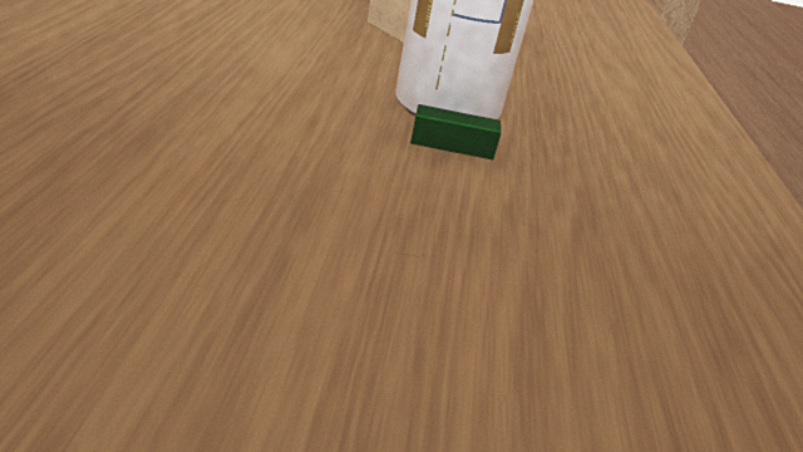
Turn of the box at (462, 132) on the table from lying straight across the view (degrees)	6°
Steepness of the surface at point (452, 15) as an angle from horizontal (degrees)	90°
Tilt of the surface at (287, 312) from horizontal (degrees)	0°
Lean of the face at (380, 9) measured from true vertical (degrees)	0°
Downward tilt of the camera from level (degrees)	36°
